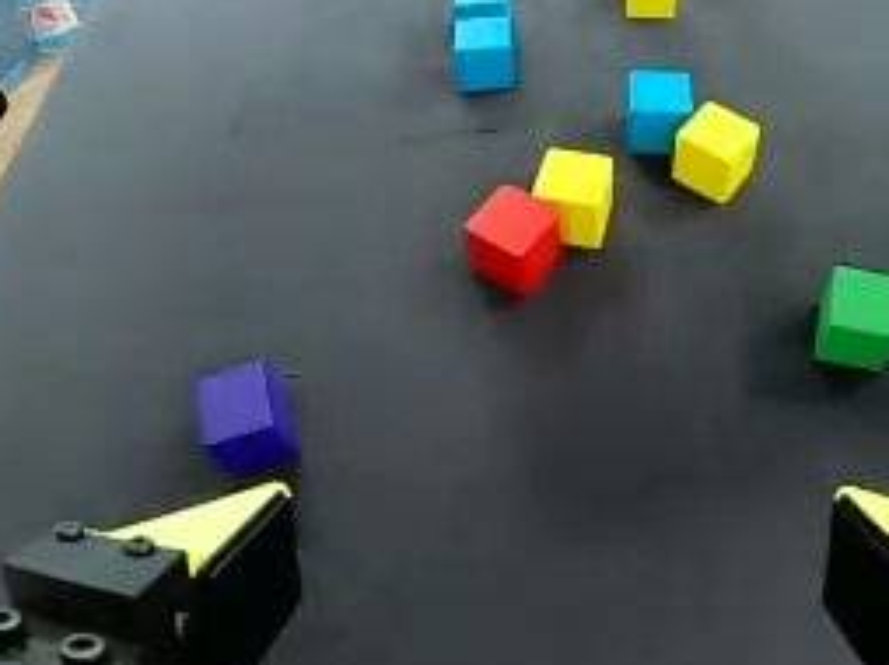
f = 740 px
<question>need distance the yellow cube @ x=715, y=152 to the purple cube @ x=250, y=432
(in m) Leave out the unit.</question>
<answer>0.230</answer>
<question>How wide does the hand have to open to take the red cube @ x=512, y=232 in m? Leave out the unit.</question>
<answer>0.040</answer>
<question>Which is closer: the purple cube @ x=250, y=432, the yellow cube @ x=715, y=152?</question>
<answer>purple cube</answer>
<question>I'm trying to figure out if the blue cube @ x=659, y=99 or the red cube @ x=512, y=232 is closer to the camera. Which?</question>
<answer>red cube</answer>
